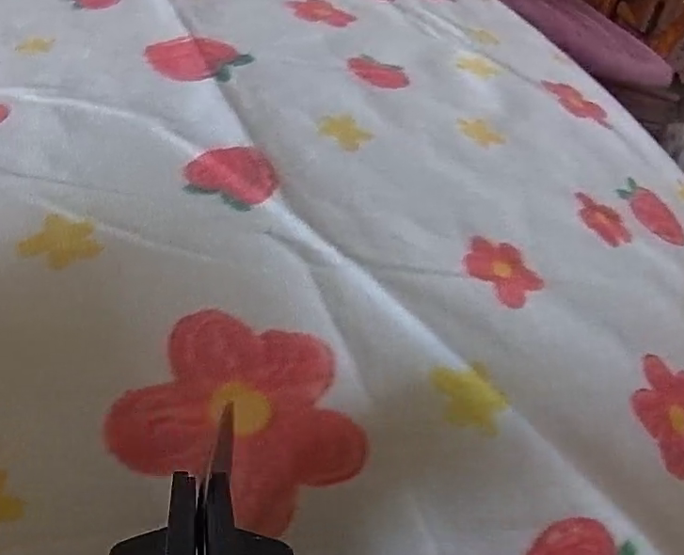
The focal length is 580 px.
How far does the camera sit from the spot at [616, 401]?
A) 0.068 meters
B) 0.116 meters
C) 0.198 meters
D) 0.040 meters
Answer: C
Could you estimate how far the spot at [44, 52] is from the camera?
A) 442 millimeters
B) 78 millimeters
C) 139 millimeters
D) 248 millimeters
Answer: D
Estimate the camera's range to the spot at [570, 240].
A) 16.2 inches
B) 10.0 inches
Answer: B
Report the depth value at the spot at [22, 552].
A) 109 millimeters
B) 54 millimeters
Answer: A
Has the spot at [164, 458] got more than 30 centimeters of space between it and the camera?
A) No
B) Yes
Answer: A
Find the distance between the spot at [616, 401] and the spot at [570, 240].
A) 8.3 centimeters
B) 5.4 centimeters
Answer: A
